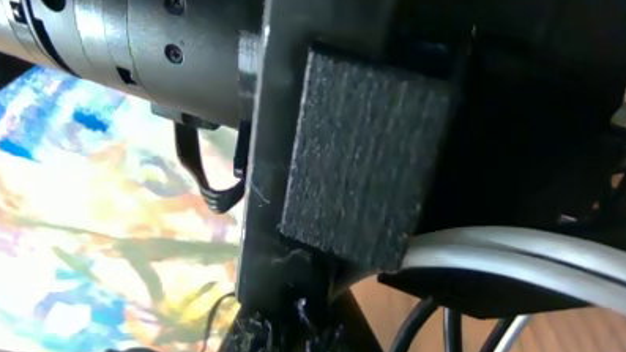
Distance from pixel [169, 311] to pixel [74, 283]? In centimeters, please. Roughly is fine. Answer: 24 cm
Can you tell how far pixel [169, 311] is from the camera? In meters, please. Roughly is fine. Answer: 1.26 m
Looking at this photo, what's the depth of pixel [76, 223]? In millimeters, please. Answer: 1027 mm
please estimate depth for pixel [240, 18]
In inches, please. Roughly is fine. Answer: 3 in
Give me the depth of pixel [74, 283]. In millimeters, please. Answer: 1154 mm
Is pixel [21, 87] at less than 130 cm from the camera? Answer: yes
